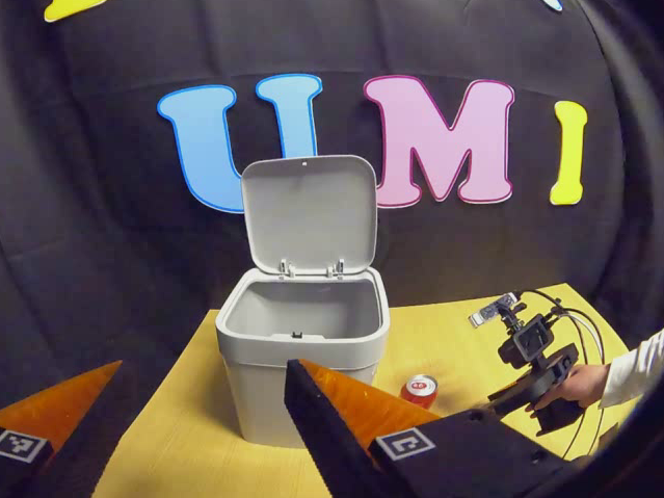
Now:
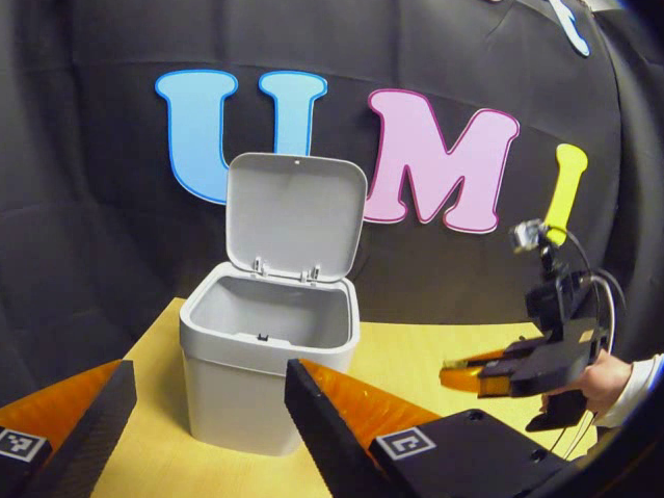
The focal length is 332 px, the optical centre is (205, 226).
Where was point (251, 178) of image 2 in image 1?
[264, 185]
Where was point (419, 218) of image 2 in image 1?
[434, 197]
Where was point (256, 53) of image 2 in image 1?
[247, 62]
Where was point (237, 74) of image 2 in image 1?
[234, 85]
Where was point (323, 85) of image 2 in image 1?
[318, 83]
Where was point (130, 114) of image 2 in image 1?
[138, 140]
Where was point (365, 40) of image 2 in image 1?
[347, 32]
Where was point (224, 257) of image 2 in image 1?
[251, 264]
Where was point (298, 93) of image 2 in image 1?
[295, 94]
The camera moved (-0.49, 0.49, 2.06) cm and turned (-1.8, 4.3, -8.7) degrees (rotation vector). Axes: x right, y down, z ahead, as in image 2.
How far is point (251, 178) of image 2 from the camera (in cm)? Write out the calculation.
Same point in image 1: (264, 185)
Lens distortion: too large to triangulate
Estimated depth ≈ 46.0 cm
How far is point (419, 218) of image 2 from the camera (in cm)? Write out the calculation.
Same point in image 1: (434, 197)
Lens distortion: too large to triangulate
Estimated depth ≈ 61.4 cm
